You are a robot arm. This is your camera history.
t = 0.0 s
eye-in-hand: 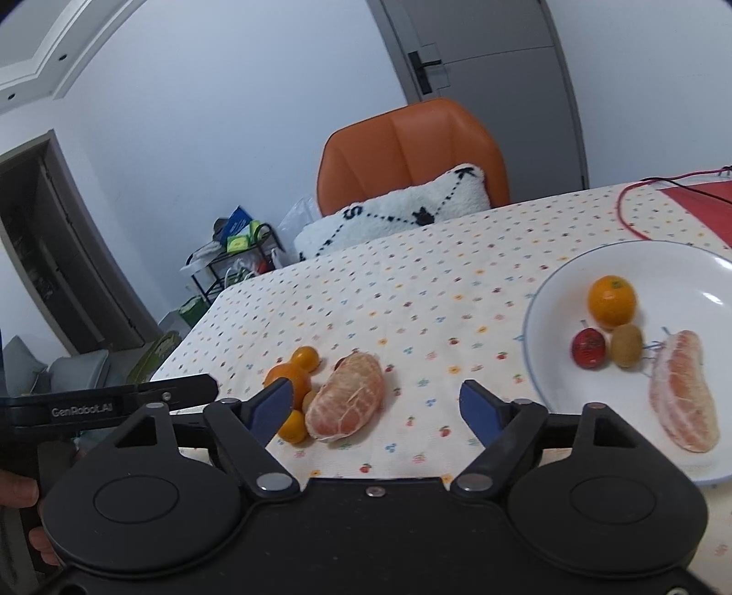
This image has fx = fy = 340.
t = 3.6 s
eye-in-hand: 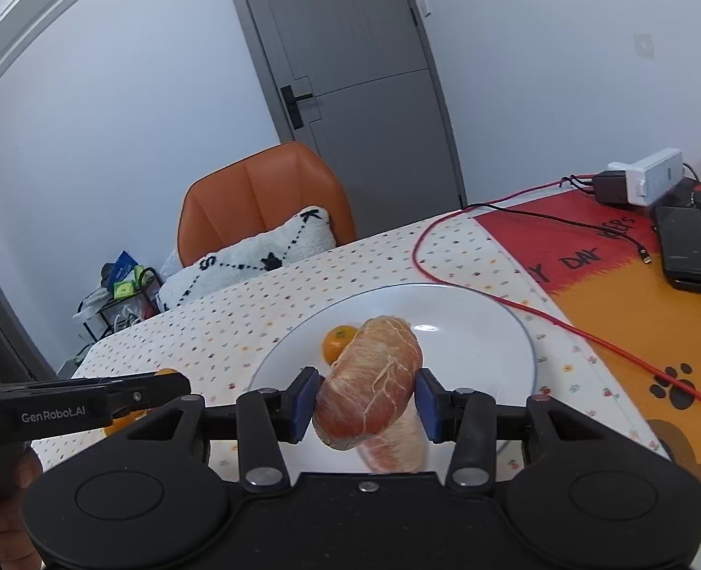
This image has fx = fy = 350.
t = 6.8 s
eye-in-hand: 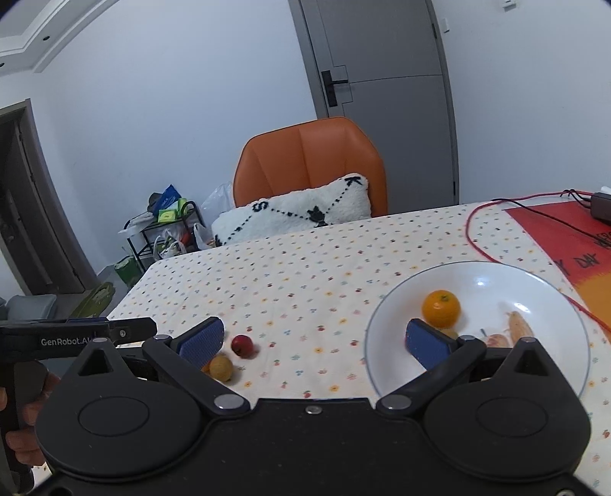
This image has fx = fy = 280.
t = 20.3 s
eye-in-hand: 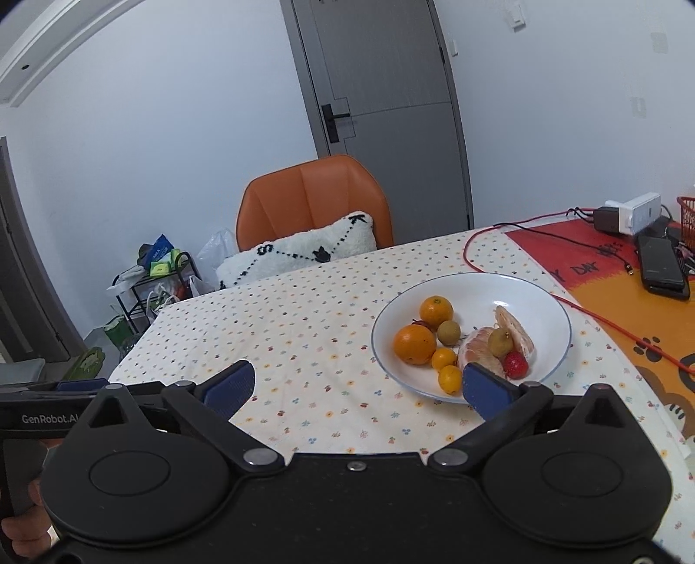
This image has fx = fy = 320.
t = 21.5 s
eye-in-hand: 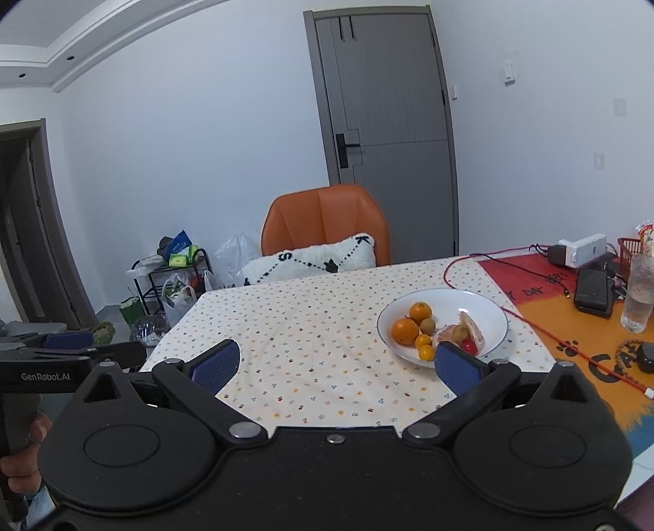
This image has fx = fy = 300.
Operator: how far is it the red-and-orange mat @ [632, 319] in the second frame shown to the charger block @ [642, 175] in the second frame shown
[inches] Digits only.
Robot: 8.7
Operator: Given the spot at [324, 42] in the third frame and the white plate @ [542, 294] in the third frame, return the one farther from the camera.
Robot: spot at [324, 42] in the third frame
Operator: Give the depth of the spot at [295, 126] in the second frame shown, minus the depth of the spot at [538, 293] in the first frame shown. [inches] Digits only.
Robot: 56.5
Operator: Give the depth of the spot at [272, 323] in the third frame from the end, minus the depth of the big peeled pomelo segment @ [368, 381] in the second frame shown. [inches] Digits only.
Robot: 8.2
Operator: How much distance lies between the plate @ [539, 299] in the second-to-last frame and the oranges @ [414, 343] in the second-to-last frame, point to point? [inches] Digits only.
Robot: 6.1
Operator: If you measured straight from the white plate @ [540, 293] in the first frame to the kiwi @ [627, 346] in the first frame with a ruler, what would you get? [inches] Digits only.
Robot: 2.8
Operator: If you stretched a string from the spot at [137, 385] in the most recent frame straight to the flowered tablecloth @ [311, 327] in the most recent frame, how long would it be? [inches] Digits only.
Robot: 19.1
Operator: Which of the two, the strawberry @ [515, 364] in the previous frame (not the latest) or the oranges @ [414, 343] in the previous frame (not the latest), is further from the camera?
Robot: oranges
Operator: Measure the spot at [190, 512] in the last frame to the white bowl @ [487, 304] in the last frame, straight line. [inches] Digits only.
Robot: 20.2
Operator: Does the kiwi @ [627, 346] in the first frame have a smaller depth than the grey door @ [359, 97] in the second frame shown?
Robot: Yes
